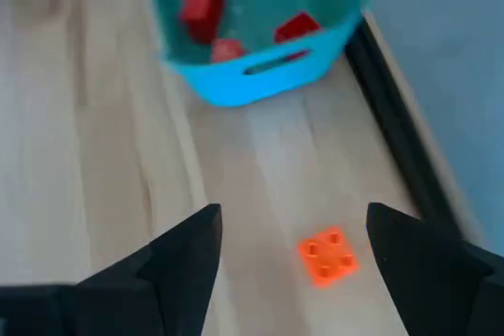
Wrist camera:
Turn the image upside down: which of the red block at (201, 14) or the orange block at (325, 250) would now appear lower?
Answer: the red block
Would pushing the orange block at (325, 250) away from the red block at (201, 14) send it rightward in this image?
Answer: yes
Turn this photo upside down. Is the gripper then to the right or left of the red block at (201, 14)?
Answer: left
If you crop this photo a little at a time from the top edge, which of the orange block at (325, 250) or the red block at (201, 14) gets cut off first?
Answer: the red block
